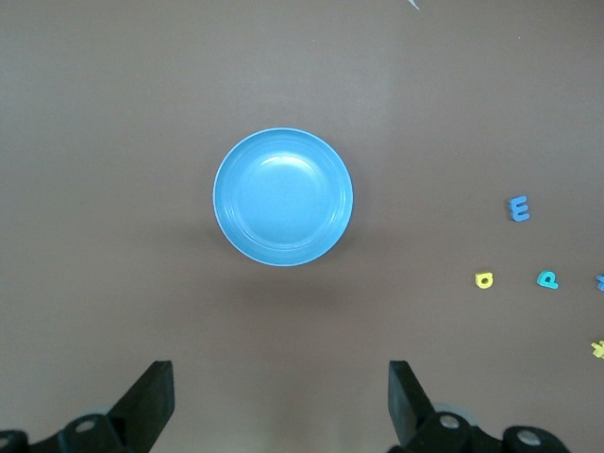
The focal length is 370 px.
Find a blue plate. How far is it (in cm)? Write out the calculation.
Pixel: (281, 184)
Opposite edges: (213, 197), (352, 197)
Size in the image = 352 - 213 = 139 px
True size ≈ 19.6 cm
Distance = focal length * true size / size in the image = 370 * 19.6 / 139 = 52.2 cm
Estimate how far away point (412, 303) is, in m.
0.580
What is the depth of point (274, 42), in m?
0.498
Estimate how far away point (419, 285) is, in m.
0.575
